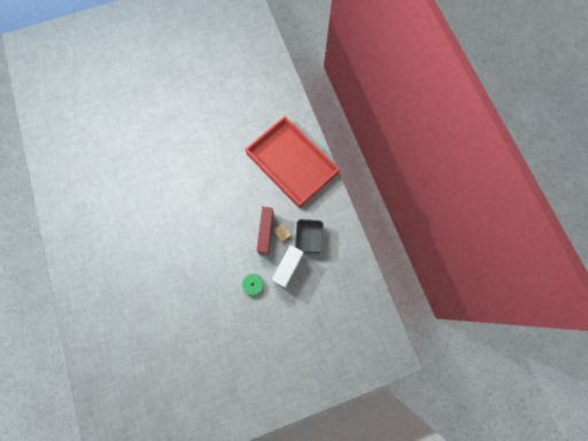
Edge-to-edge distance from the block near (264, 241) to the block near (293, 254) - 0.04 metres
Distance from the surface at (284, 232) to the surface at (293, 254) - 0.08 metres
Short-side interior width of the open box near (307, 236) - 0.06 metres
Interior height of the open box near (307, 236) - 0.04 metres
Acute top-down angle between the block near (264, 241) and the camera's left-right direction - 84°
